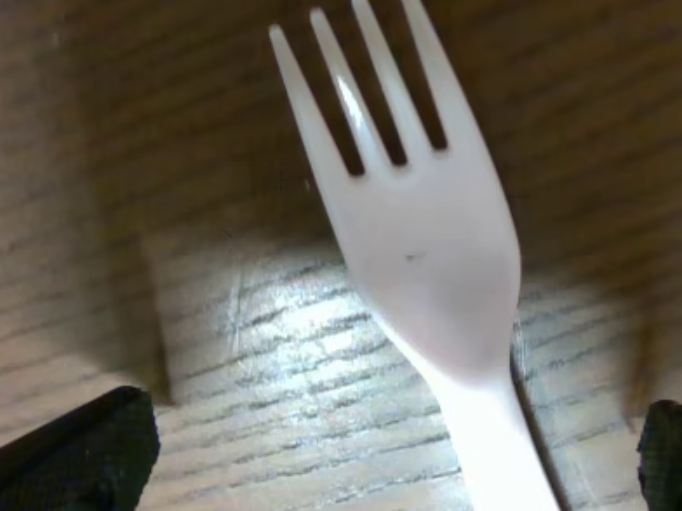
If the jaws kept going straight ahead, would they pass within 1.7 centimeters of the fork at pixel [420, 214]?

Nope

